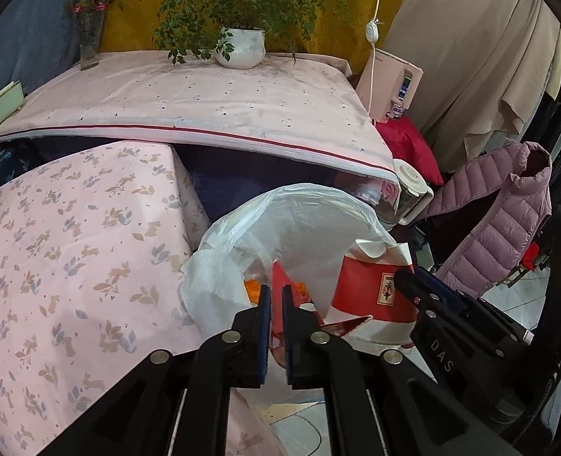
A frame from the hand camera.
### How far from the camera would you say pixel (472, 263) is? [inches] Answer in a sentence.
Seen from the camera, pixel (472, 263) lies at a depth of 19.8 inches.

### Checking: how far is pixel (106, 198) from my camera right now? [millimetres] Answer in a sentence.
Along the camera's viewing axis, pixel (106, 198) is 265 millimetres out.

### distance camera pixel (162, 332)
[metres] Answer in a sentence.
Along the camera's viewing axis, pixel (162, 332) is 0.186 metres out.

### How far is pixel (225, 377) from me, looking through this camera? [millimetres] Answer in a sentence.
From the lens, pixel (225, 377) is about 60 millimetres away.

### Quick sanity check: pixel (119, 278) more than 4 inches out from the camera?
Yes

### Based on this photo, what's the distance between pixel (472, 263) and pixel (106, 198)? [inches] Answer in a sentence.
Going straight from pixel (472, 263) to pixel (106, 198) covers 33.4 inches.

